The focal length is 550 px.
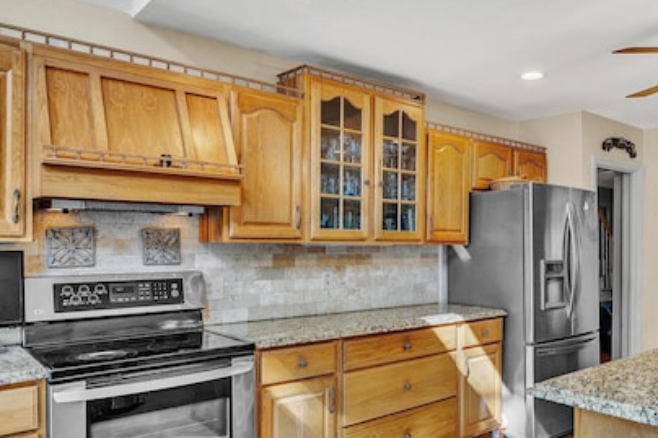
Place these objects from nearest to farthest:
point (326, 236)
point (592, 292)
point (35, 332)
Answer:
point (35, 332) → point (326, 236) → point (592, 292)

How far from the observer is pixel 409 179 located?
345cm

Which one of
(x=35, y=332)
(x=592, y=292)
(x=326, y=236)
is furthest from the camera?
(x=592, y=292)

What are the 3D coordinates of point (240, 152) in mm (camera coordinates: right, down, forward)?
(-409, -312, 2744)

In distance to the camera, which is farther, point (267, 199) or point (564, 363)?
point (564, 363)

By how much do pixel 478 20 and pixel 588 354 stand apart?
241 centimetres

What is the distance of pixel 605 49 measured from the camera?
2.88 meters

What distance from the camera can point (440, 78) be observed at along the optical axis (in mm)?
3544

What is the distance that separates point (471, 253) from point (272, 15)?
200cm

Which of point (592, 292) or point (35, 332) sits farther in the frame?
point (592, 292)

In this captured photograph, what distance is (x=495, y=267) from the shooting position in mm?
3550

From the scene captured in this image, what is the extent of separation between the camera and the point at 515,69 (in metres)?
3.27

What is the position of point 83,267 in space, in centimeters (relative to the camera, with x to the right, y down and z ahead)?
(-107, 22, 260)

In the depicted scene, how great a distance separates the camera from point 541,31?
2.72 metres

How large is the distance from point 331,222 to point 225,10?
114 centimetres

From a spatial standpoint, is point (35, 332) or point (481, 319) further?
point (481, 319)

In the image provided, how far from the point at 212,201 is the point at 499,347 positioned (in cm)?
206

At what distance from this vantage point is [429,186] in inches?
139

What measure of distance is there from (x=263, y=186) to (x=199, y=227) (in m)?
0.40

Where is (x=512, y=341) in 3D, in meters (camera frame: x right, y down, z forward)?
(1.19, 0.79, 3.41)

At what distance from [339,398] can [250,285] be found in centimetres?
79

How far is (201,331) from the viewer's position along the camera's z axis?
2777 mm

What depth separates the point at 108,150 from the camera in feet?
7.67
